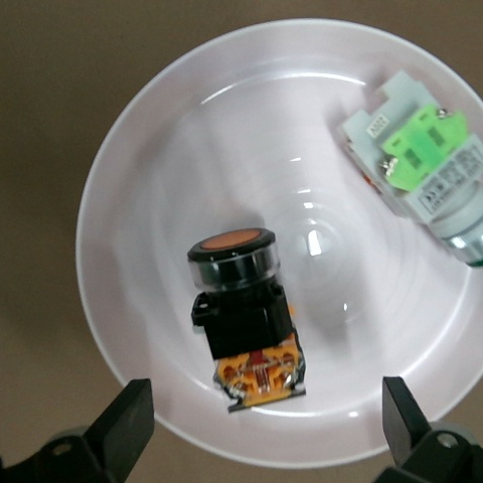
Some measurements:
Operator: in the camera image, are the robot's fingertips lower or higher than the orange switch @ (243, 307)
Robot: Lower.
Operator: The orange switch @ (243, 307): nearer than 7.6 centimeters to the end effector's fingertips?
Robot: Yep.
